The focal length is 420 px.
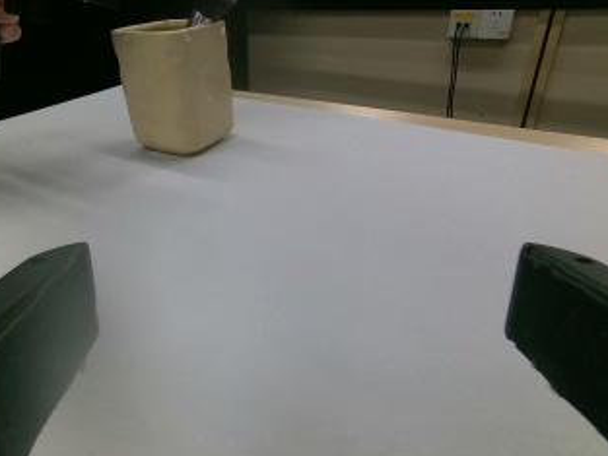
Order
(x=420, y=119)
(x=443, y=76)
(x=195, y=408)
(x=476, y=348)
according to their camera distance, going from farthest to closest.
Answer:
(x=443, y=76) > (x=420, y=119) > (x=476, y=348) > (x=195, y=408)

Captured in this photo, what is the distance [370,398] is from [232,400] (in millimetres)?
54

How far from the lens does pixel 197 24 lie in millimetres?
364

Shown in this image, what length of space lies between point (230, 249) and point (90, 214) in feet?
0.40

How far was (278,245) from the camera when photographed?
25.9cm

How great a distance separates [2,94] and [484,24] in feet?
4.14

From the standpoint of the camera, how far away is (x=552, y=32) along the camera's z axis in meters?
1.24

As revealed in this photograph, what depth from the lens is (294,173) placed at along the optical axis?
0.35 m

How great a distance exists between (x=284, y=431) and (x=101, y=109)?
1.698ft

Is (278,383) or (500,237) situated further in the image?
(500,237)

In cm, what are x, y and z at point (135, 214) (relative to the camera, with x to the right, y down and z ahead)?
(-12.3, -1.0, 29.6)

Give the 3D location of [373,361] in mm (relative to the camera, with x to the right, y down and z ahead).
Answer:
(29, 57, 183)

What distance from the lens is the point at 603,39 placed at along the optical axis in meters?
1.20

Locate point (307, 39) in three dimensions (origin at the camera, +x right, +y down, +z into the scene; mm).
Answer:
(11, -694, 1559)

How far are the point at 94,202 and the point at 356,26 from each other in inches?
53.94

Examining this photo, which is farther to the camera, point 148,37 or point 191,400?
point 148,37

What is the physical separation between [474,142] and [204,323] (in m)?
0.30

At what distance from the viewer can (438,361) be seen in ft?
0.60

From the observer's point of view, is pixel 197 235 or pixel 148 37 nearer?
pixel 197 235

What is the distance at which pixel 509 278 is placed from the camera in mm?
229

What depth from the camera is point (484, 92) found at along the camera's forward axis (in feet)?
4.53

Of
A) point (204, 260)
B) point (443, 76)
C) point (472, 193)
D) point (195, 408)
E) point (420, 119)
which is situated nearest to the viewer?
point (195, 408)

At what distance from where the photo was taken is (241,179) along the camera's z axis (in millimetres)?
339
